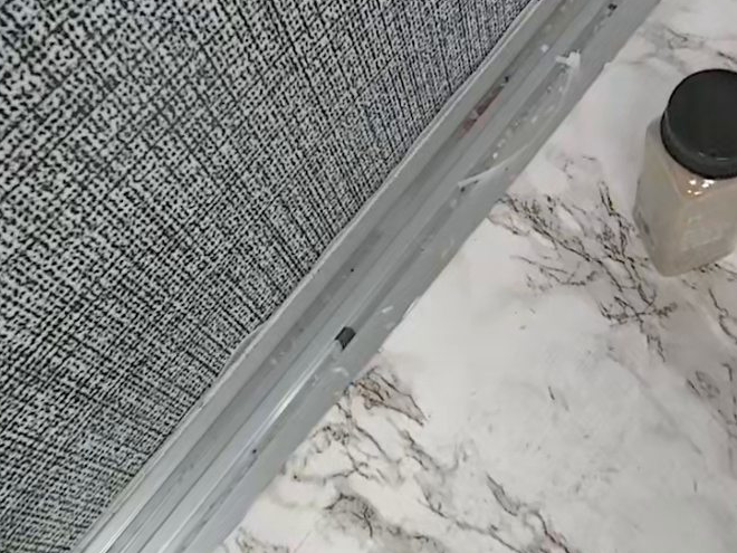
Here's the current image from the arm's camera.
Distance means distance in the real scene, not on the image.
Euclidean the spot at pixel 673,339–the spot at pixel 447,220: 13.0 centimetres
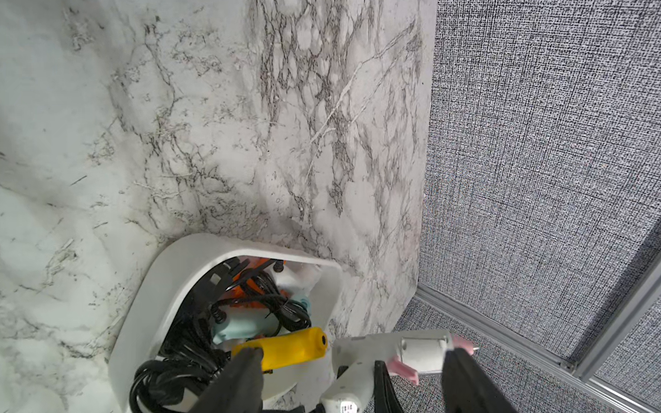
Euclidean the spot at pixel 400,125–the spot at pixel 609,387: 83.1 centimetres
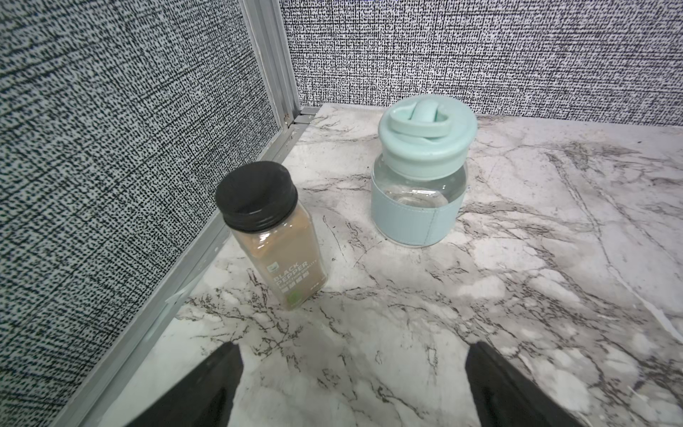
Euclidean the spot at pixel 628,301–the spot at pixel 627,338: 3.0 centimetres
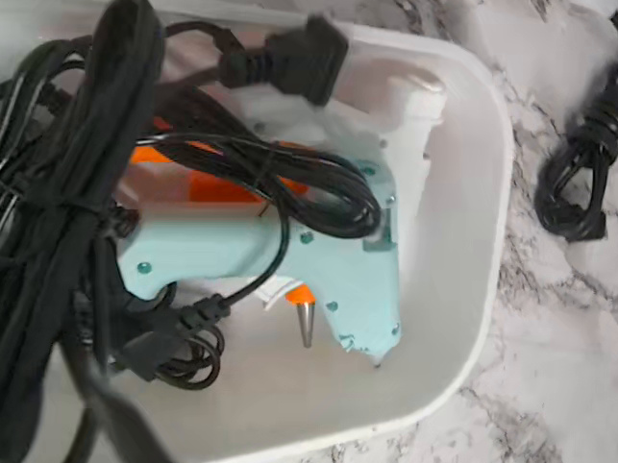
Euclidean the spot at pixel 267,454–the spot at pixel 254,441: 0.8 centimetres
